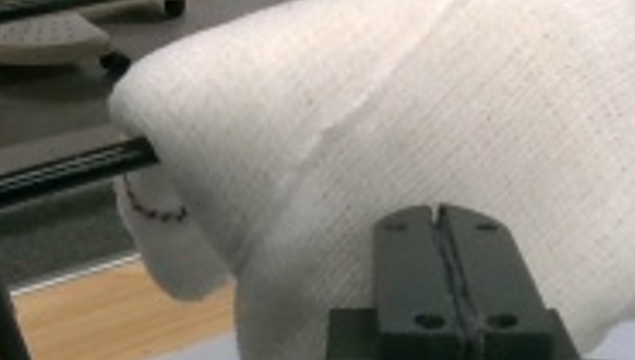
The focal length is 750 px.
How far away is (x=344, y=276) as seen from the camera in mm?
100

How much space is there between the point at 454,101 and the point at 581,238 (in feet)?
0.109

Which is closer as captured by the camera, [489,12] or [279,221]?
[279,221]

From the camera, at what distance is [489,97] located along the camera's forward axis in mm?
112

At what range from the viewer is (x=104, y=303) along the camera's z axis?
0.456 meters

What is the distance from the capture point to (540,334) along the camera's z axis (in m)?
0.073

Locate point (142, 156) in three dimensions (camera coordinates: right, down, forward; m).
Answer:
(-0.021, -0.003, 0.092)

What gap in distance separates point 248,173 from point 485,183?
0.032m

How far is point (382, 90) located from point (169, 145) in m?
0.028

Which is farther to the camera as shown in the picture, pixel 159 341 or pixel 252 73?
pixel 159 341

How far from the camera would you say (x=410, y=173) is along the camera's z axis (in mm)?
99

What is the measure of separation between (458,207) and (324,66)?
0.026 m

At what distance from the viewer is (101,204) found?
145.0 cm

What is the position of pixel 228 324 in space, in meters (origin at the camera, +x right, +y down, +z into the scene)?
(-0.052, 0.085, 0.439)

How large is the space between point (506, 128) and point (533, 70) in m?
0.015

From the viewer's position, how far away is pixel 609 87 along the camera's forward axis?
0.121 m

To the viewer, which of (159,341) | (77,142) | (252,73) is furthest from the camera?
(77,142)

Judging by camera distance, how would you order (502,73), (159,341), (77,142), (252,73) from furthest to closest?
(77,142), (159,341), (502,73), (252,73)

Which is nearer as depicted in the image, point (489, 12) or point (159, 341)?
point (489, 12)

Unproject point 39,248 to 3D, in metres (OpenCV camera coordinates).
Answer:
(-0.492, 0.124, 1.347)

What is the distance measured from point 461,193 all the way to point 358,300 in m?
0.020

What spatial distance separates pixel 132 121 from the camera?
93mm

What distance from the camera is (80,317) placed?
44.6cm
